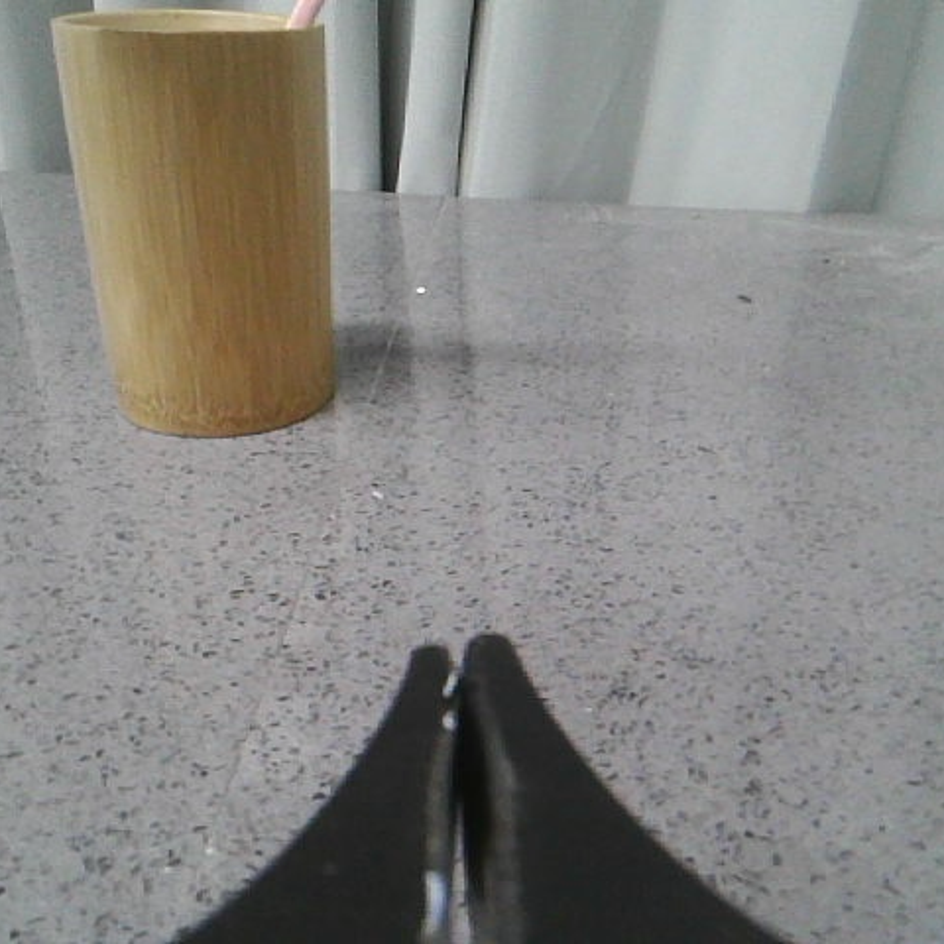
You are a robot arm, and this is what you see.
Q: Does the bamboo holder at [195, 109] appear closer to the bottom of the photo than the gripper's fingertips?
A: No.
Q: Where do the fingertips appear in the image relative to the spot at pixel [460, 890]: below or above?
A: The fingertips appear above the spot at pixel [460, 890] in the image.
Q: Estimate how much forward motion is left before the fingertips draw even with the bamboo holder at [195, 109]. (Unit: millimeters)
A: Around 198 mm forward.
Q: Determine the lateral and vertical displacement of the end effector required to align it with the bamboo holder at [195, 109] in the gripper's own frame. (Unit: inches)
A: You'd move 3.1 in to the left and 2.5 in up.
